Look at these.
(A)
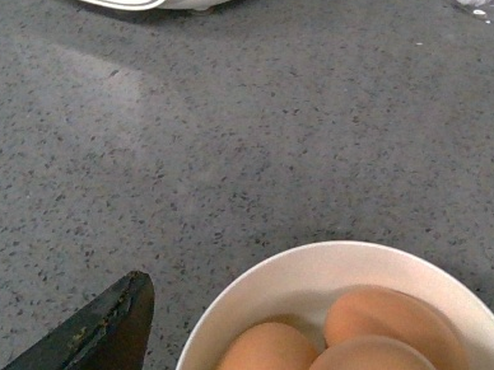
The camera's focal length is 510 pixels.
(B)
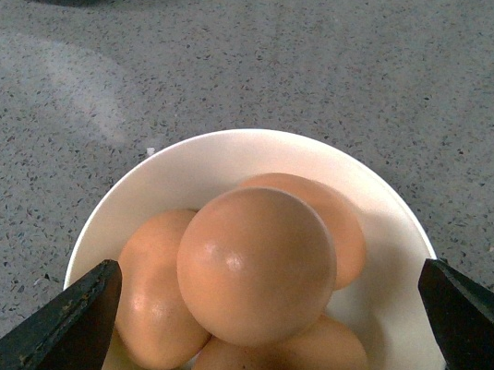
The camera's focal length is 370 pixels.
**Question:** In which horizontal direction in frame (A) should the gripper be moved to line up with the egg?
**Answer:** right

